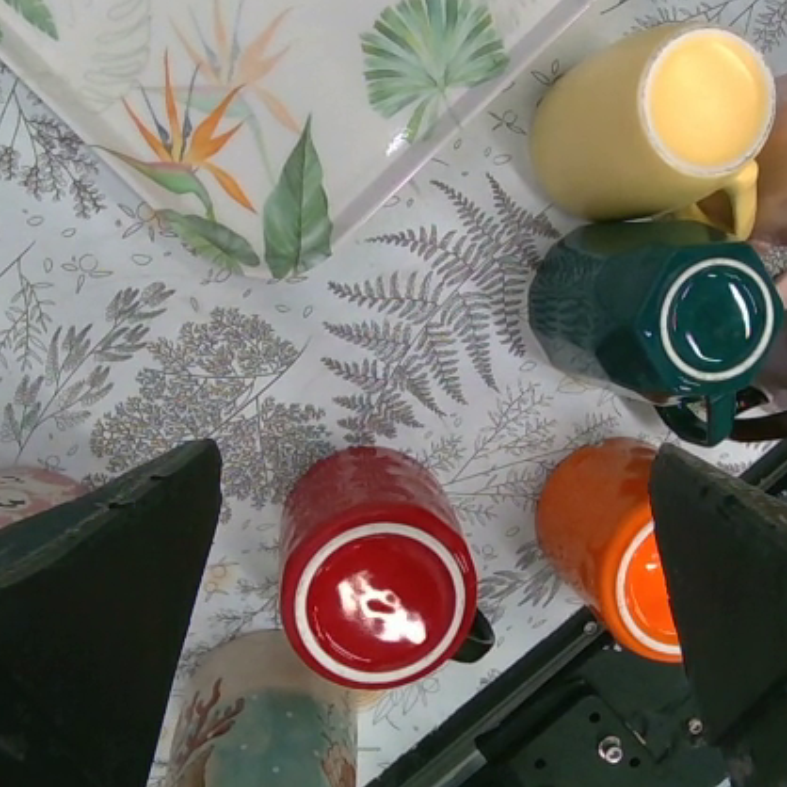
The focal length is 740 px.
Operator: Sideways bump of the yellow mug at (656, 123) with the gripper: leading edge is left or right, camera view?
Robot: Right.
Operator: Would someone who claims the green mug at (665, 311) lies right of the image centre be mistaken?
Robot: No.
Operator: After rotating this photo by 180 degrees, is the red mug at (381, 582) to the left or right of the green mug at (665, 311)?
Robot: Right.
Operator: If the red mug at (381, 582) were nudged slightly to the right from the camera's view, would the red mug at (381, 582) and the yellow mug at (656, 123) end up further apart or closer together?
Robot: Closer together.
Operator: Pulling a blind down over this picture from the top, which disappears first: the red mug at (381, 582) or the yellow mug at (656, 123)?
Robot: The yellow mug.
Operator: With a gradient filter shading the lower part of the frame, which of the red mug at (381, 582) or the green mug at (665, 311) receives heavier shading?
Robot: The red mug.
